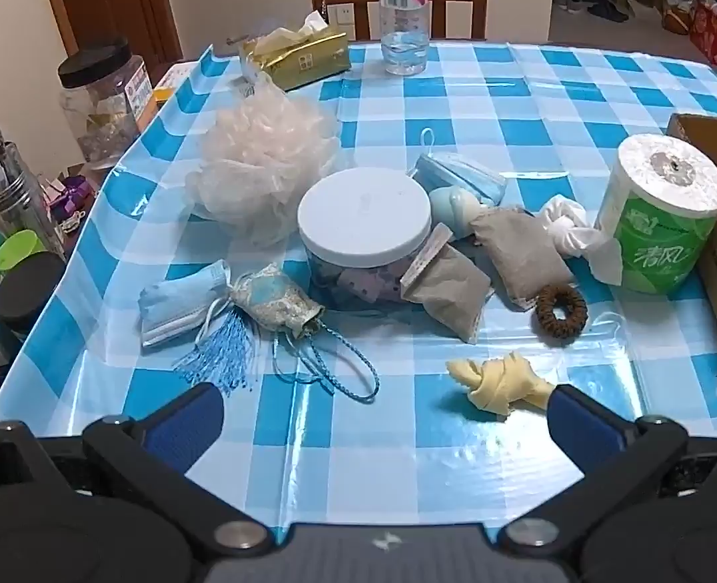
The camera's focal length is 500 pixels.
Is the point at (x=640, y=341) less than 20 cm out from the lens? No.
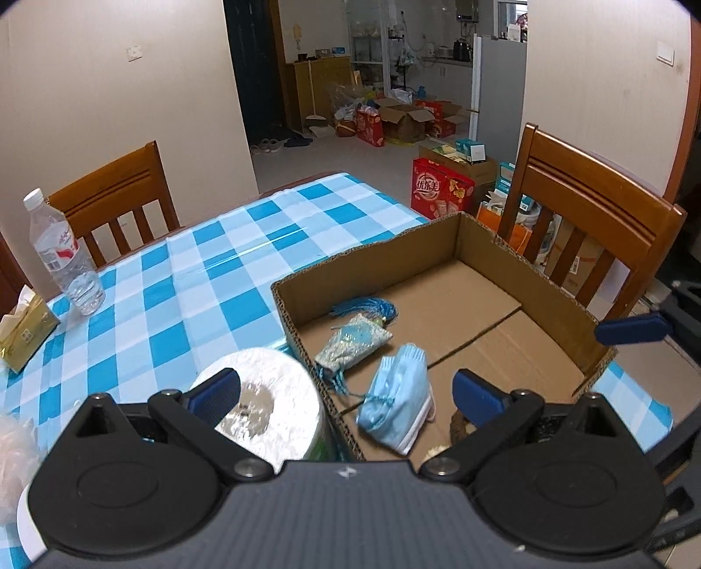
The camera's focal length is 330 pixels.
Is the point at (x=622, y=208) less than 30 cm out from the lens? No.
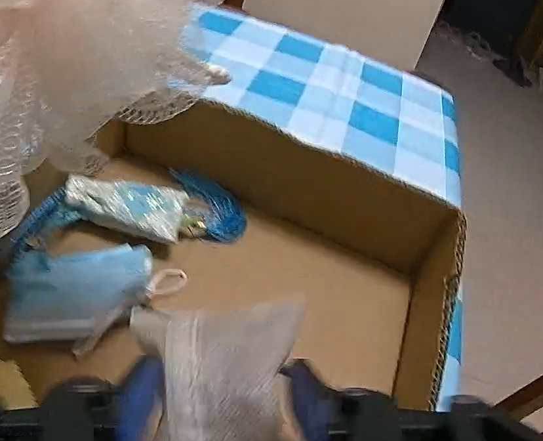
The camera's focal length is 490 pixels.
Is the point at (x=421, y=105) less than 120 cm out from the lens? Yes.
